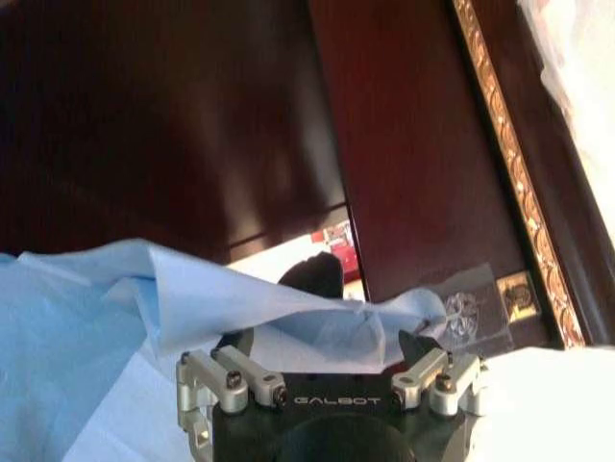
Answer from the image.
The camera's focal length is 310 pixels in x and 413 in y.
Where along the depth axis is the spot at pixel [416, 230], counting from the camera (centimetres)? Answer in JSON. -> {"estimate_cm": 26.5}
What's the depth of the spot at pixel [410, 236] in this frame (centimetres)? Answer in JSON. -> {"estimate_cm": 26.4}
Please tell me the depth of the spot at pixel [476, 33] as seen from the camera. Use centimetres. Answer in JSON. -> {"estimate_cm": 27.2}
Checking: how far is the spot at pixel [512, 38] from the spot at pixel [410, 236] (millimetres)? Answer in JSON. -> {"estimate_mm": 151}
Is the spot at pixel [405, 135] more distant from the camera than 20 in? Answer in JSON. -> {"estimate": false}
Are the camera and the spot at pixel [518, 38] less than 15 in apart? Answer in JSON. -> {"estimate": true}
